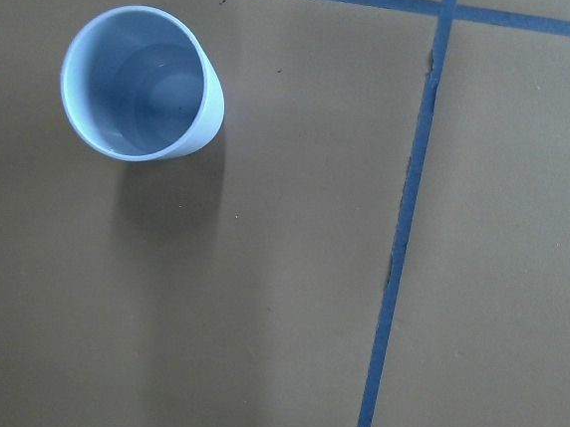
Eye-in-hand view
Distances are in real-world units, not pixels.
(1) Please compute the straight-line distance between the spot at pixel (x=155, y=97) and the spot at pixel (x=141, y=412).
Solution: 241 millimeters.
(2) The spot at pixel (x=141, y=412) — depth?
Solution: 358 millimeters.
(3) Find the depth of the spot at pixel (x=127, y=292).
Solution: 351 millimeters.
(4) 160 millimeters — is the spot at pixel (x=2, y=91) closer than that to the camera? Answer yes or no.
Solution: No.
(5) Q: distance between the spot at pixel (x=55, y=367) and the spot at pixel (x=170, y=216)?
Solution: 152 millimeters.
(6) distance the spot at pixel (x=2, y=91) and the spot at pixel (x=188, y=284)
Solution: 204 millimeters.
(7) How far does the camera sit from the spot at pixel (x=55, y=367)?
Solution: 358 millimeters.
